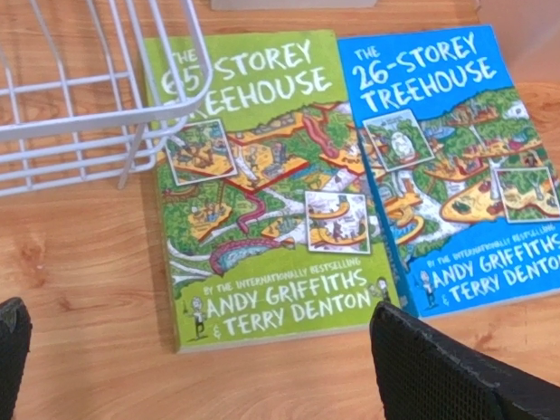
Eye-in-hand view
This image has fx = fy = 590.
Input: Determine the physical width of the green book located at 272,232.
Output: 13.0 centimeters
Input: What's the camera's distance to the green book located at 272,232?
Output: 34.3 centimeters
